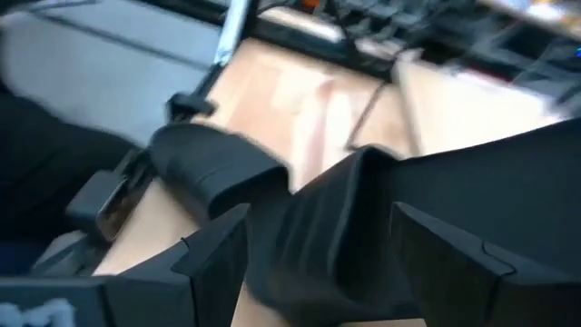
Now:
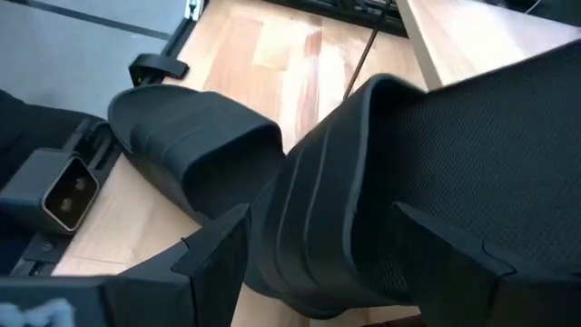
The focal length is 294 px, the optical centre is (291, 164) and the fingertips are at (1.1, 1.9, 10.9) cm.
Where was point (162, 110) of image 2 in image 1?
[195, 146]
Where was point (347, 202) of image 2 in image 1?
[334, 232]
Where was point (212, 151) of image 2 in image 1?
[234, 185]
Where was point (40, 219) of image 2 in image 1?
[92, 228]
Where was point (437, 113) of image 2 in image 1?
[411, 175]
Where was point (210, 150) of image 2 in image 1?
[232, 184]
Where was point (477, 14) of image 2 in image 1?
[464, 90]
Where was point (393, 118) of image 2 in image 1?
[378, 175]
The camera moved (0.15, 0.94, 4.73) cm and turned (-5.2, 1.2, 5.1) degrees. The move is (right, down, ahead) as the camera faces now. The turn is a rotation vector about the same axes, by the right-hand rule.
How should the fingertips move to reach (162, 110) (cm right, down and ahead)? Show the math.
In image 1: (195, 146)
Lens distortion: small
With the camera's turn undone = (195, 146) rotated by (5.2, -1.2, -5.1) degrees = (185, 128)
Disparity in x = 185 − 162 = 23 px
Pixels from centre = 185 − 291 = -106 px
Depth = (focal length × move right − pixels from centre × move ahead) ÷ disparity = (294 × 0.15 − (-106) × 4.73) ÷ 23 = (44.1 − (-501.38)) ÷ 23 = 545.48 ÷ 23 = 23.7 cm
Right of the camera = (x − centre x) × depth ÷ focal length = (162 − 291) × 23.7 ÷ 294 = -10.4 cm
Down from the camera = (y − centre y) × depth ÷ focal length = (110 − 164) × 23.7 ÷ 294 = -4.4 cm
From the fingertips = (right, down, depth) − fingertips = (-10.4, -4.4, 23.7) − (1.1, 1.9, 10.9) = (-11.5, -6.3, 12.8) cm
If I closed now, would that point be between the fingertips? no
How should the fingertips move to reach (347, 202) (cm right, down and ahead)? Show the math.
In image 1: (334, 232)
Lens distortion: small
With the camera's turn undone = (334, 232) rotated by (5.2, -1.2, -5.1) degrees = (332, 201)
Disparity in x = 332 − 347 = -15 px
Pixels from centre = 332 − 291 = 41 px
Depth = (focal length × move right − pixels from centre × move ahead) ÷ disparity = (294 × 0.15 − 41 × 4.73) ÷ (-15) = (44.1 − 193.93) ÷ (-15) = -149.83 ÷ (-15) = 10.0 cm
Right of the camera = (x − centre x) × depth ÷ focal length = (347 − 291) × 10.0 ÷ 294 = 1.9 cm
Down from the camera = (y − centre y) × depth ÷ focal length = (202 − 164) × 10.0 ÷ 294 = 1.3 cm
From the fingertips = (right, down, depth) − fingertips = (1.9, 1.3, 10.0) − (1.1, 1.9, 10.9) = (0.8, -0.6, -0.9) cm
If I closed now, would that point be between the fingertips? yes
